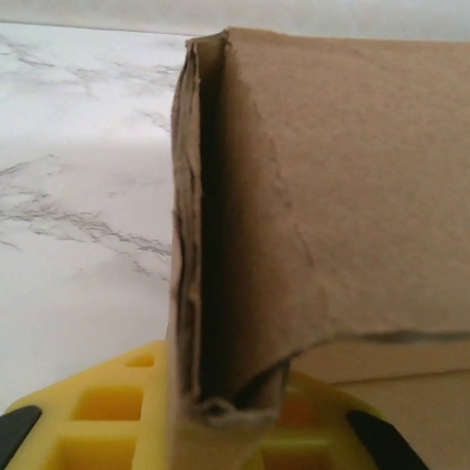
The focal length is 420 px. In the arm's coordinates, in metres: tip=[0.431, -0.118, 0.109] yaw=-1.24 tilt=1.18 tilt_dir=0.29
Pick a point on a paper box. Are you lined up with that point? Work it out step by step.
Paper box: at (363, 195)
Spot straight below the gripper: (172, 449)
Gap right in the image ~ 0.018 m
Gap up in the image ~ 0.006 m
Image right, in the arm's axes = (cos(yaw), sin(yaw)) = (cos(-1.24), sin(-1.24)) = (0.325, -0.946)
Image up, in the arm's axes = (-sin(yaw), cos(yaw)) = (0.946, 0.325)
Move = gap right * image right + gap up * image up = 0.018 * (0.325, -0.946) + 0.006 * (0.946, 0.325) = (0.012, -0.015) m
New position = tip + move = (0.431, -0.118) + (0.012, -0.015) = (0.443, -0.133) m
Length of the move = sqrt(0.012**2 + (-0.015)**2) = 0.019 m
Lined up (within 0.02 m)? 0.019 < 0.02, so yes
